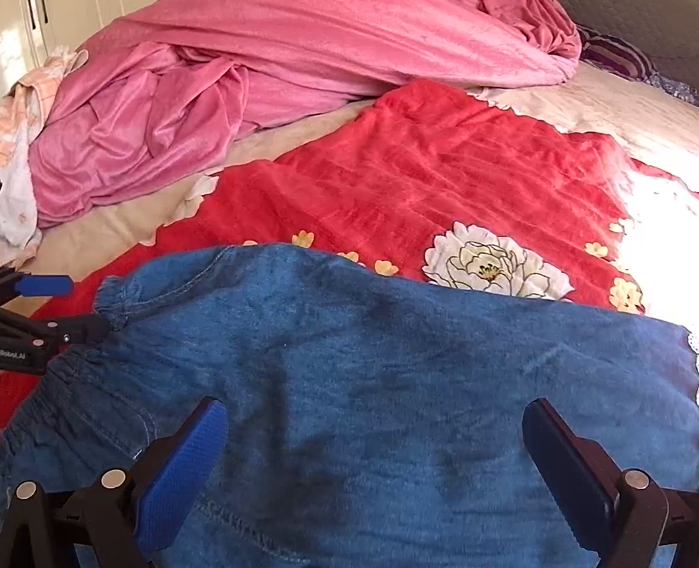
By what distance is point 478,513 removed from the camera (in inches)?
5.36

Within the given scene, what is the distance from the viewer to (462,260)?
0.248m

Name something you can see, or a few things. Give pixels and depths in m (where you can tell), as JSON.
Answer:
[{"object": "grey headboard", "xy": [616, 2]}, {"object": "red flowered blanket", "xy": [437, 166], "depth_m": 0.382}, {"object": "crumpled pink blanket", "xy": [285, 71], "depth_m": 0.498}, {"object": "peach-checked cloth", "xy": [7, 159]}]

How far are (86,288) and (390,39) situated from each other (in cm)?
55.3

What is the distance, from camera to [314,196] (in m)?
0.308

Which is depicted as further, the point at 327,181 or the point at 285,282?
the point at 327,181

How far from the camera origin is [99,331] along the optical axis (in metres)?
0.205

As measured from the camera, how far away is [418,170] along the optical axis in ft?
1.201

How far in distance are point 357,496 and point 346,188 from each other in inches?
10.12

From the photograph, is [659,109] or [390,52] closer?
[390,52]

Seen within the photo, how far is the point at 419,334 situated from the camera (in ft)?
0.673

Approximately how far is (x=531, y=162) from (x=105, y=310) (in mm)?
456

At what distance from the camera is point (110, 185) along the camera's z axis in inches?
16.32

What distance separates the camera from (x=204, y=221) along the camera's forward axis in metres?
0.304

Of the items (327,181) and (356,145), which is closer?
(327,181)

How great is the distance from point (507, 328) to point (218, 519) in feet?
0.619

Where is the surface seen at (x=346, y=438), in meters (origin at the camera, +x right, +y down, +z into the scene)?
(-0.002, 0.077, 0.171)

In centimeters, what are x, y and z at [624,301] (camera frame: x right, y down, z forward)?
(20.0, 1.1, 21.0)
